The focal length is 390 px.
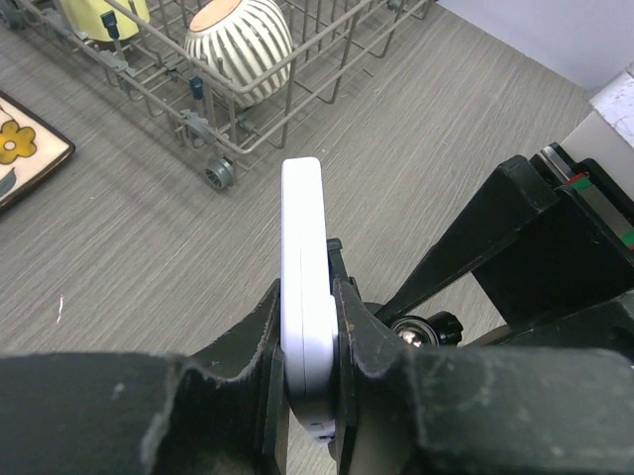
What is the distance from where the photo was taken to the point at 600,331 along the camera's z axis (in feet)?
0.41

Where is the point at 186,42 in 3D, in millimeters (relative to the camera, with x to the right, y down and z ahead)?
(-119, -179, 350)

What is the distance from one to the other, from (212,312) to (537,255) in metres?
0.28

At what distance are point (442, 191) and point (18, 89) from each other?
1.603ft

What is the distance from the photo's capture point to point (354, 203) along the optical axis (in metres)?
0.43

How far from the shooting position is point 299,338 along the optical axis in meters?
0.10

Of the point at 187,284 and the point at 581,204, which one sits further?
the point at 187,284

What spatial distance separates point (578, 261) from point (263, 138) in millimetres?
257

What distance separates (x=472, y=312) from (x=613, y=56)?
469mm

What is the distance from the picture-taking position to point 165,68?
1.361 ft

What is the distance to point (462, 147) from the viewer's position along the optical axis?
49.6cm

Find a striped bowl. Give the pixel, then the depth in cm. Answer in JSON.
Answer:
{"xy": [240, 38], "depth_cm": 32.6}

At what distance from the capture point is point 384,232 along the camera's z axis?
42.3 cm

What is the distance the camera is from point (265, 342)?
0.284 ft

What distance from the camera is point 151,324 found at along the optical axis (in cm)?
34.2

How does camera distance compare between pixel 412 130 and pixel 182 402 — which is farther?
pixel 412 130

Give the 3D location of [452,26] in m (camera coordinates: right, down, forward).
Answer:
(0.211, -0.335, 0.604)

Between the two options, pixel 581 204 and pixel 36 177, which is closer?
pixel 581 204
